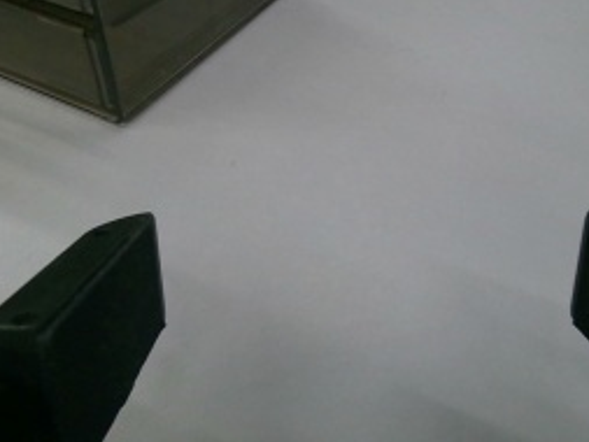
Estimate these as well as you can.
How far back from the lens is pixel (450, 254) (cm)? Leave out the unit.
14.9

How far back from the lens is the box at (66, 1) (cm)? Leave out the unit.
14.7

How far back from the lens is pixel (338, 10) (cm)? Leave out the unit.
24.0

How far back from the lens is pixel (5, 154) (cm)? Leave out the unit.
16.3

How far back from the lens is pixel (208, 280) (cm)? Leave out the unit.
13.8

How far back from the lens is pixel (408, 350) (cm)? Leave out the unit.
12.8

